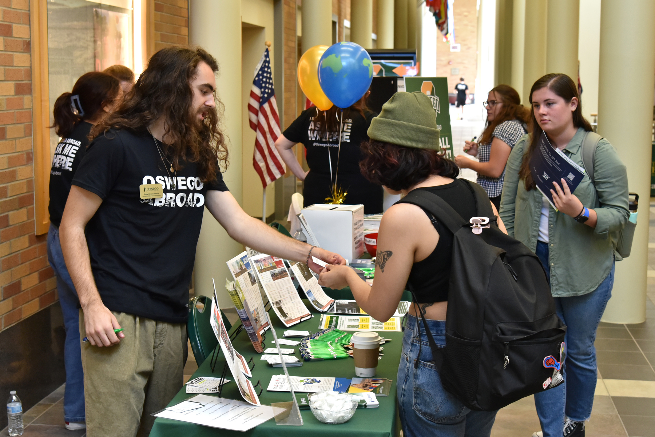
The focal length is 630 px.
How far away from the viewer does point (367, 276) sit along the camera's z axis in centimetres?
312

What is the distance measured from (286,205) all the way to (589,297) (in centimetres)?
710

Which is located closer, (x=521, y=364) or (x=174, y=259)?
(x=521, y=364)

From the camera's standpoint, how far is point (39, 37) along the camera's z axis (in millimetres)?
3465

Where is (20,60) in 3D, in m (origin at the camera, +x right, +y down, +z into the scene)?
(-1.63, -0.83, 3.32)

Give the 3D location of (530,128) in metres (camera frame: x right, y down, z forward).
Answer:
(0.95, -0.42, 2.92)

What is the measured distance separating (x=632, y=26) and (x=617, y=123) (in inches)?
27.4

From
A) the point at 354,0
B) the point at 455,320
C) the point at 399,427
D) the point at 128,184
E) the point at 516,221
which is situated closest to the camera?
the point at 455,320

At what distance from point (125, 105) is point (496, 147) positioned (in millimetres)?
3176

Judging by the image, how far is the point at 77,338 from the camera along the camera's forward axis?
331 cm

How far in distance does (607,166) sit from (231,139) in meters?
3.11

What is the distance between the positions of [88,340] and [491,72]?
25.7 meters

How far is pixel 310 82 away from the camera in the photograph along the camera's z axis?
493 centimetres

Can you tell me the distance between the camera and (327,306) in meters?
2.86

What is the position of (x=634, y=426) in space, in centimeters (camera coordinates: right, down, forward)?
(164, 111, 334)

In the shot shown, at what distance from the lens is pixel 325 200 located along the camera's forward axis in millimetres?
4316

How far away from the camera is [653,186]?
36.8 ft

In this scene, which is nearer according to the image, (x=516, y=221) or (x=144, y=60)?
(x=516, y=221)

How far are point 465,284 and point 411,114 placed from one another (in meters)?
0.48

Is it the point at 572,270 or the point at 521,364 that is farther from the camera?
the point at 572,270

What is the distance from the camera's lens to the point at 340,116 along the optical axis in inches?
168

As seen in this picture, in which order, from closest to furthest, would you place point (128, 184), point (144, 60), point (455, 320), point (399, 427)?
point (455, 320), point (128, 184), point (399, 427), point (144, 60)

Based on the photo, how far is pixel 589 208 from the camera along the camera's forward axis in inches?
105
